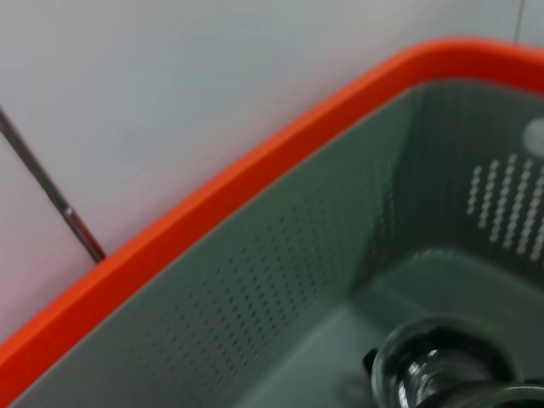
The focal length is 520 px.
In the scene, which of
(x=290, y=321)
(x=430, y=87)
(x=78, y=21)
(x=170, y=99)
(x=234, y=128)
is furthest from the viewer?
(x=290, y=321)

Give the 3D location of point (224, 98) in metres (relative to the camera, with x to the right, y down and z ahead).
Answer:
(-0.021, -0.055, 0.259)

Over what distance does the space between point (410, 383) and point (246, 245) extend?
12.8 cm

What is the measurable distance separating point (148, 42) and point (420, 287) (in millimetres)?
294

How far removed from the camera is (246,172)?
0.268 meters

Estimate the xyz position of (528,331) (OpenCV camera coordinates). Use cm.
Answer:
(18.6, 8.9, 37.1)

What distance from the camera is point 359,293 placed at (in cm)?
42.1

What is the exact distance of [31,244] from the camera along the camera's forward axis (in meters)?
0.234

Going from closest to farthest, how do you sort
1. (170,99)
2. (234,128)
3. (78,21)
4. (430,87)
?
(78,21) → (170,99) → (234,128) → (430,87)

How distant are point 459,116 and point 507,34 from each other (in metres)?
0.162

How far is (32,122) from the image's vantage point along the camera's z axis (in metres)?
0.203

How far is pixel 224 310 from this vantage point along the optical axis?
314 mm

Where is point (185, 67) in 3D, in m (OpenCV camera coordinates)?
(-0.036, -0.063, 0.234)

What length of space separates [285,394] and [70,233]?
0.690 feet

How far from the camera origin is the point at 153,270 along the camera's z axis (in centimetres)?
25.5

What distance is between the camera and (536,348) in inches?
14.25

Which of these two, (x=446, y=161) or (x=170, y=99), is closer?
(x=170, y=99)

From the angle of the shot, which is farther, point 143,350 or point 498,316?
point 498,316

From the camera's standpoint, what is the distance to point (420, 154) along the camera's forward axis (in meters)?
0.355

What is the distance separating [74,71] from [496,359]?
254 mm

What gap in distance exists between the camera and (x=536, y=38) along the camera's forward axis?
48.8 cm

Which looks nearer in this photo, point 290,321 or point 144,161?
point 144,161

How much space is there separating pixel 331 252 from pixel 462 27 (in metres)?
0.189
